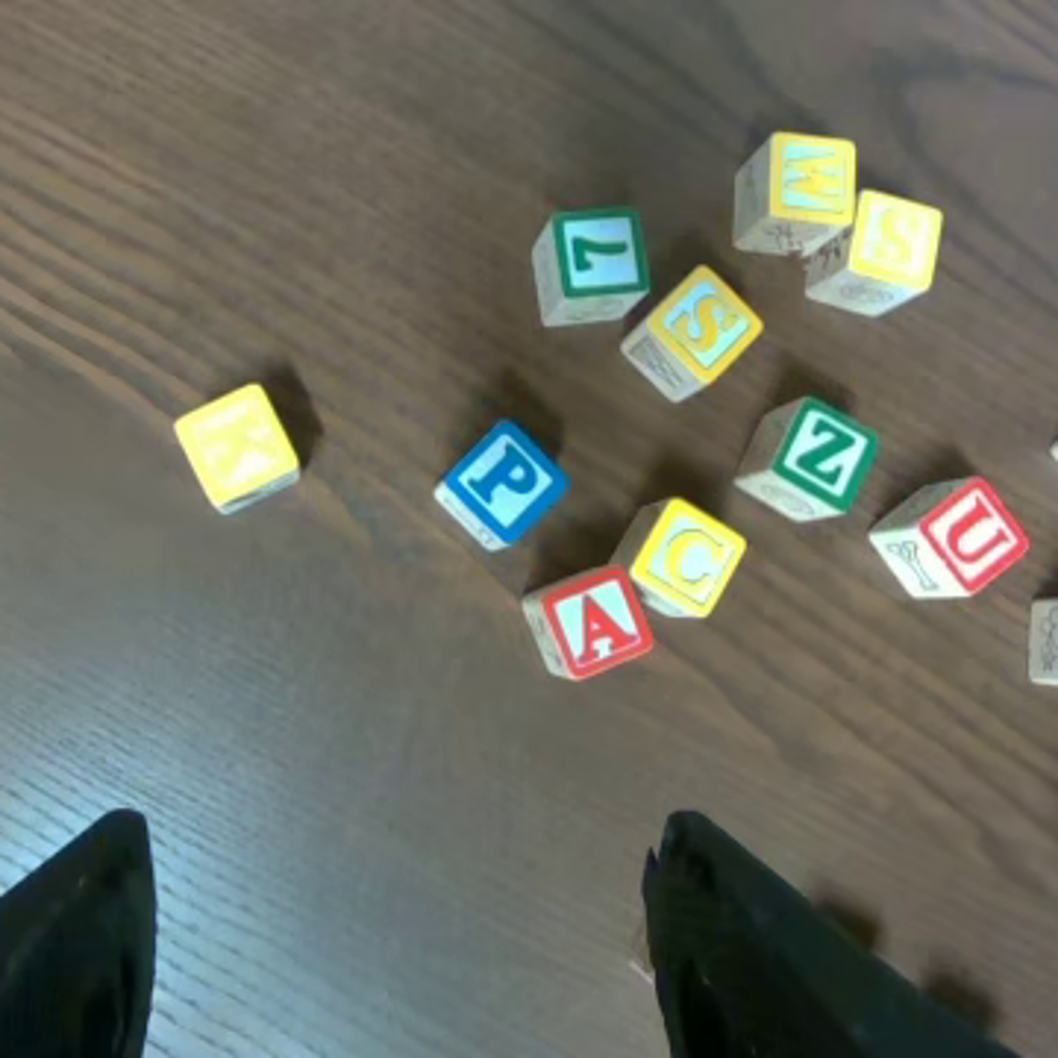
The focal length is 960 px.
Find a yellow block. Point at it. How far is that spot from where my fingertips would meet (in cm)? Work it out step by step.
Where the fingertips would meet: pixel (385, 868), depth ≈ 9.5 cm
Yellow block: pixel (233, 442), depth ≈ 30.2 cm
Ahead = object depth - fingertip depth = 30.2 - 9.5 = 20.7 cm
Right of the fingertips ≈ -5.0 cm
Down from the fingertips ≈ -6.1 cm
Total distance = sqrt(ahead^2 + right^2 + down^2) = sqrt(20.7^2 + (-5.0)^2 + (-6.1)^2) = 22.2 cm
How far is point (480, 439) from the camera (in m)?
0.339
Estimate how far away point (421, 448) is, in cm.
33.8
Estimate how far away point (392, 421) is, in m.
0.338
